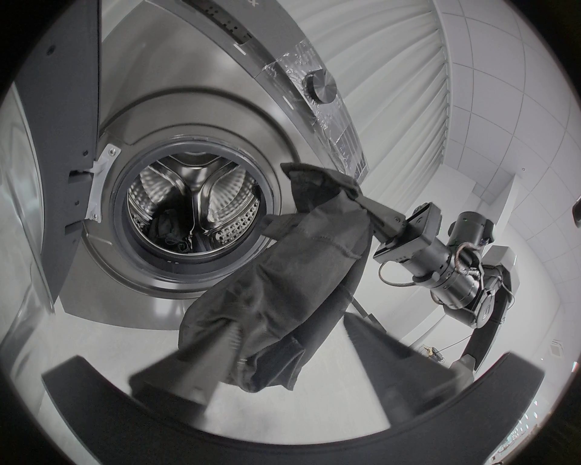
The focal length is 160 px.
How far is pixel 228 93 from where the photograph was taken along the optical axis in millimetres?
163

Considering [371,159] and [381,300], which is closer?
[371,159]

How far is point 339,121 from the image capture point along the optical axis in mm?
270

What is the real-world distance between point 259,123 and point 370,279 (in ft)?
8.838

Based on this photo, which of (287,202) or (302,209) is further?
(287,202)

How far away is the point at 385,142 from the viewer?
98.3cm

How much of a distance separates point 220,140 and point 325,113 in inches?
7.44

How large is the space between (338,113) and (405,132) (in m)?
1.365

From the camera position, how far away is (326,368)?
2.571 feet

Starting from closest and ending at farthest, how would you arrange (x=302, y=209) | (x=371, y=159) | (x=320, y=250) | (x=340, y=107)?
(x=320, y=250) → (x=302, y=209) → (x=340, y=107) → (x=371, y=159)

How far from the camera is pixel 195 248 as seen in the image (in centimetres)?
50.4

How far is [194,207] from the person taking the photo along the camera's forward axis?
523 millimetres

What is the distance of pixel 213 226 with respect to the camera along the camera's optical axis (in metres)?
0.624

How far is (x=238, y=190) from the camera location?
2.013 feet

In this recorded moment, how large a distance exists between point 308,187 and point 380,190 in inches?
58.89

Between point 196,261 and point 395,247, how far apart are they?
1.452 ft

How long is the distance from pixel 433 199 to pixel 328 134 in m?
3.038

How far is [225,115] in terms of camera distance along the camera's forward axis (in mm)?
186

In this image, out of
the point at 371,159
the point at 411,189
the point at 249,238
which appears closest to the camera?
the point at 249,238

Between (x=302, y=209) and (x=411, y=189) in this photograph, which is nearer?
(x=302, y=209)

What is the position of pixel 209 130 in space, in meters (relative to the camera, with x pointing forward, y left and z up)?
(0.191, 0.118, 0.148)

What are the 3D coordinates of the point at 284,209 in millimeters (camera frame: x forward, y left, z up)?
(366, 12, 53)

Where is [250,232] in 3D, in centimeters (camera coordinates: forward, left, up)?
(42.0, 10.9, -0.1)
